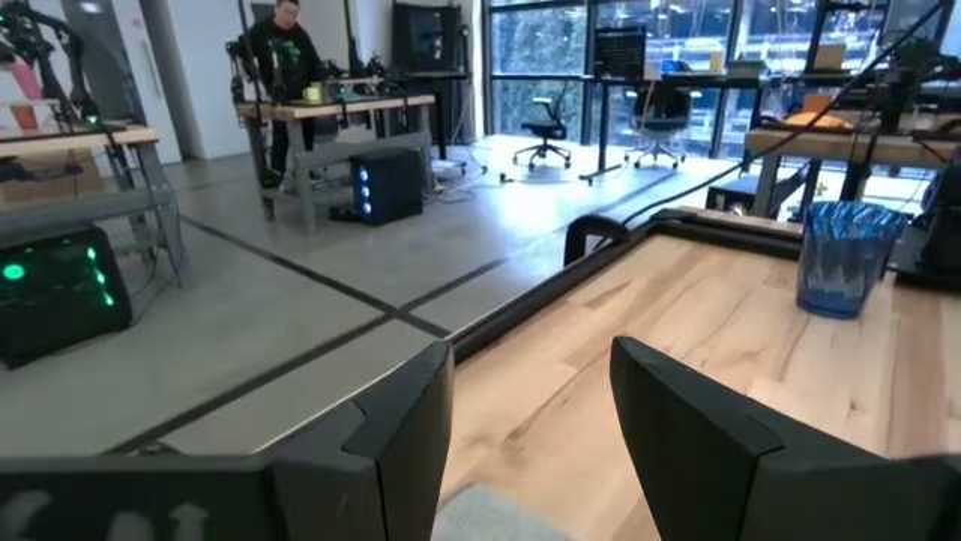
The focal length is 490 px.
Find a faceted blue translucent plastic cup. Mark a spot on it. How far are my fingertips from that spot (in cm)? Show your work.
Where the fingertips would meet: pixel (530, 360), depth: about 11.0 cm
Faceted blue translucent plastic cup: pixel (852, 230), depth: about 52.0 cm
Forward = object depth - fingertip depth = 52.0 - 11.0 = 41.0 cm
Right of the fingertips: about 38.6 cm
Down from the fingertips: about -6.7 cm
Distance = sqrt(forward^2 + right^2 + down^2) = sqrt(41.0^2 + 38.6^2 + (-6.7)^2) = 56.7 cm
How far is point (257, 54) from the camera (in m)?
3.20
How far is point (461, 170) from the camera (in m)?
4.51
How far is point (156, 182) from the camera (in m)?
2.51
